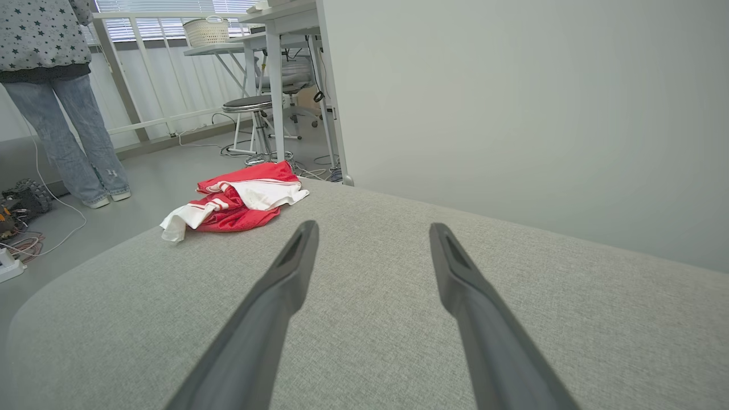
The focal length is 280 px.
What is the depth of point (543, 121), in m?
0.488
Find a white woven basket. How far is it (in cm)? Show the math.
Position in the image: (206, 30)
Edges: (186, 34), (228, 27)
Size in the image = √((228 − 186)² + (34 − 27)²) = 43 px
True size ≈ 29.3 cm
Distance = focal length × true size / size in the image = 280 × 29.3 / 43 = 190.8 cm
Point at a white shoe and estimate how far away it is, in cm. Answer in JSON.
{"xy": [102, 203], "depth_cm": 162.4}
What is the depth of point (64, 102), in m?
1.369
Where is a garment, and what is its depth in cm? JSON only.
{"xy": [92, 172], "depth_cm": 158.4}
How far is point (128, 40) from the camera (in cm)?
227.4
